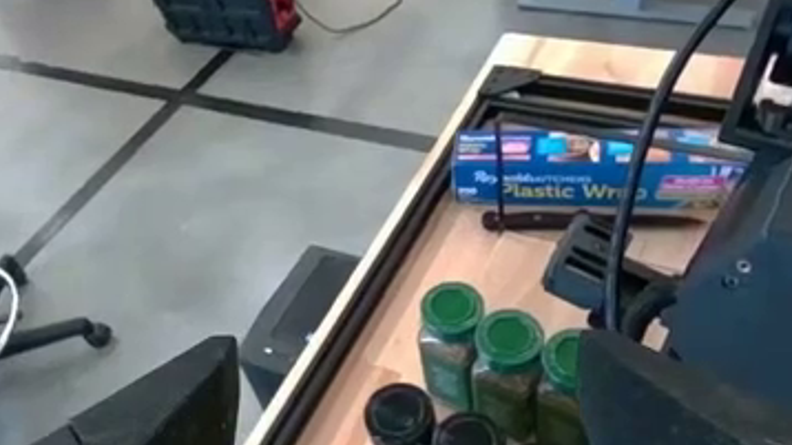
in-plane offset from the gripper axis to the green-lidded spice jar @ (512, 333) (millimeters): right by 104 and down by 163
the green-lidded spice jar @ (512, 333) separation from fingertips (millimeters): 378
